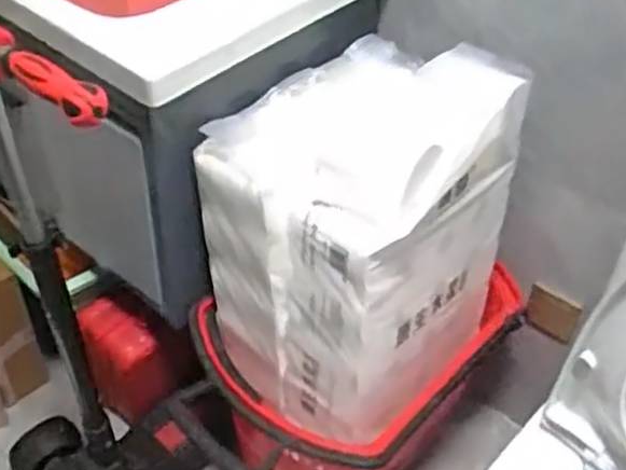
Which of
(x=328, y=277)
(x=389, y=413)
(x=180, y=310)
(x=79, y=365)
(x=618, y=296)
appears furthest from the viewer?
(x=79, y=365)

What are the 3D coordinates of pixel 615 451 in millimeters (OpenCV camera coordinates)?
(387, 276, 1042)

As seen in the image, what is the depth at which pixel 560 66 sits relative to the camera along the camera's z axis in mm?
1280

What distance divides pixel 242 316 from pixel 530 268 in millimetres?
531

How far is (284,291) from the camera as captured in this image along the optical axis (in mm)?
1087

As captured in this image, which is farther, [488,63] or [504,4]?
[504,4]

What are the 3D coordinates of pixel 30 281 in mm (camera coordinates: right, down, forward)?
(-490, 81, 1392)

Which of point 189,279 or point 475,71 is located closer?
point 475,71

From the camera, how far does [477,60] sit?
1084 mm

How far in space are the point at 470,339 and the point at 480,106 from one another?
0.409 metres

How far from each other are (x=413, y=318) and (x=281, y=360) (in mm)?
205

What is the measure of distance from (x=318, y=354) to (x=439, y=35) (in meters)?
0.556

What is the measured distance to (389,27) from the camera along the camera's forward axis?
1278mm

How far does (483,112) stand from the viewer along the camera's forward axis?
1027 mm

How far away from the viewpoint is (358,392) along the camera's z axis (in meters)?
1.074

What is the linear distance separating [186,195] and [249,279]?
154 mm

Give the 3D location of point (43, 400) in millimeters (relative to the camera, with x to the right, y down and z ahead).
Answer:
(-521, 319, 1560)

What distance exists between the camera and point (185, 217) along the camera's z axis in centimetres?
117.4

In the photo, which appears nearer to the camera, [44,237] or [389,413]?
[389,413]

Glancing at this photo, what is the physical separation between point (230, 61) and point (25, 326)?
2.373 ft

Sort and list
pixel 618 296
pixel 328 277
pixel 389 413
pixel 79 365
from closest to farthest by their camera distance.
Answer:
pixel 618 296 < pixel 328 277 < pixel 389 413 < pixel 79 365

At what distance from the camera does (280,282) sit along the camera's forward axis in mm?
1086

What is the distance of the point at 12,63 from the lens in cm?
69.9
